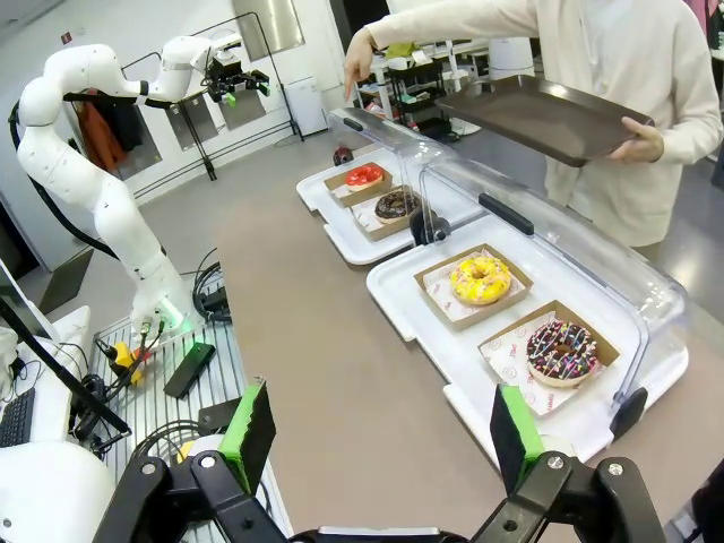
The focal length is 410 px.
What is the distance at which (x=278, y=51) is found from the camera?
11.918 feet

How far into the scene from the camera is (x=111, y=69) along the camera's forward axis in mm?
743

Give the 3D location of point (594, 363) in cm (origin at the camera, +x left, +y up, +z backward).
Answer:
(-28.6, -10.2, -44.5)

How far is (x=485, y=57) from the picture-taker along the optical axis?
3.29 meters

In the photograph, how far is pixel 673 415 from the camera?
0.38 meters

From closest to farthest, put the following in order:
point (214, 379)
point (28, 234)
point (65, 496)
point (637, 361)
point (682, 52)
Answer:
point (65, 496)
point (637, 361)
point (682, 52)
point (214, 379)
point (28, 234)

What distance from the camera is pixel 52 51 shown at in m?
2.61

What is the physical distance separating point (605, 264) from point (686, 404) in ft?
0.79

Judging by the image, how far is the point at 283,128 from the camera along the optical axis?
13.869ft

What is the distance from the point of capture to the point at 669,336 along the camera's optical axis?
319 mm

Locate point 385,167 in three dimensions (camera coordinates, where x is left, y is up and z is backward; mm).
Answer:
(-60, 298, -1058)

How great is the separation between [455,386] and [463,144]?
9.733 feet

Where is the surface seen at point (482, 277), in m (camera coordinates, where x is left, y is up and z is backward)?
(-0.189, 0.005, -0.630)

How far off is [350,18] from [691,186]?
3230 millimetres

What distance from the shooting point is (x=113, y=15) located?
8.910 feet

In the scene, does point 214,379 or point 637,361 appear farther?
point 214,379

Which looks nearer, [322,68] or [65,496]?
[65,496]

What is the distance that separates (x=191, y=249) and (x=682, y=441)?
302.1 centimetres

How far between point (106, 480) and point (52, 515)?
0.07m

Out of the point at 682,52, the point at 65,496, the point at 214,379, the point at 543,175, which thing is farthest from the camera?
the point at 543,175

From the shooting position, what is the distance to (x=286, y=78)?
3.84 metres

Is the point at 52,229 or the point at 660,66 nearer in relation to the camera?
the point at 660,66

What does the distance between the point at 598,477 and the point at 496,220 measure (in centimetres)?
70.8
